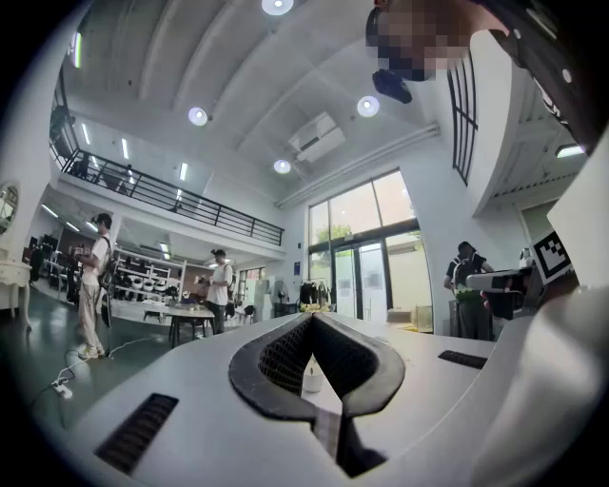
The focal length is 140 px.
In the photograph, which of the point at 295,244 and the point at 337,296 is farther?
the point at 295,244

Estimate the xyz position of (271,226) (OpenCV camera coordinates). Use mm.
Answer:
(-1354, -569, 5292)

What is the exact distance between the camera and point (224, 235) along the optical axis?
3687mm

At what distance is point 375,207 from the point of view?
3758 mm

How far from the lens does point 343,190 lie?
181.34 inches

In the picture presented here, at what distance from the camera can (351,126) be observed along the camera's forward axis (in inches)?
137.87

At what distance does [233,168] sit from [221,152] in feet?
2.346

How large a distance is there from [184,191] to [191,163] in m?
0.992

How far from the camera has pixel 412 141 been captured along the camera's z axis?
284.7 centimetres

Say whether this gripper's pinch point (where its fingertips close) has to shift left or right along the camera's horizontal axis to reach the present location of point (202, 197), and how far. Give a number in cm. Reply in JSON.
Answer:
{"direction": "left", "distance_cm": 300.5}

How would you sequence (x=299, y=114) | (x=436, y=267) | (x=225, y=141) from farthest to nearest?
1. (x=225, y=141)
2. (x=299, y=114)
3. (x=436, y=267)

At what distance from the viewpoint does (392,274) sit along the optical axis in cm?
307.9

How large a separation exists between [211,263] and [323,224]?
225.27 inches

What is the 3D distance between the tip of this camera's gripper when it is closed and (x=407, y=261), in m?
3.655

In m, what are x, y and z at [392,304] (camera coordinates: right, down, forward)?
(1.939, 1.444, 2.865)

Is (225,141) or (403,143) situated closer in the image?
(403,143)

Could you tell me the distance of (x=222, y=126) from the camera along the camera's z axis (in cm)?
346.0

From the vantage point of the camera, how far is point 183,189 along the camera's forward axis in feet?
10.225

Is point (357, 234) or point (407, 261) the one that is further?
point (357, 234)

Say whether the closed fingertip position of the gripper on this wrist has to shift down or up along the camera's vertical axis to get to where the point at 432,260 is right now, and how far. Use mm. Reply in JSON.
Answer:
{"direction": "down", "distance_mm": 323}

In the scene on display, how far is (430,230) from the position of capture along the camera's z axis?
8.328 feet

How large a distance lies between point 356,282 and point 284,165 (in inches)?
157.86

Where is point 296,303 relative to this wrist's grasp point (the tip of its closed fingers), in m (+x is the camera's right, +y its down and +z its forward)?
(-0.355, 1.850, 4.085)

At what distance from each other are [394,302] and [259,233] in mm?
4564

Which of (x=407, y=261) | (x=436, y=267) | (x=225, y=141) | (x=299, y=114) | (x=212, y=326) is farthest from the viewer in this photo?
(x=225, y=141)

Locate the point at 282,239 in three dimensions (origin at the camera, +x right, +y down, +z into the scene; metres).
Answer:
(-0.999, -0.107, 5.556)

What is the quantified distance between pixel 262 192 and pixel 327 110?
3.463 metres
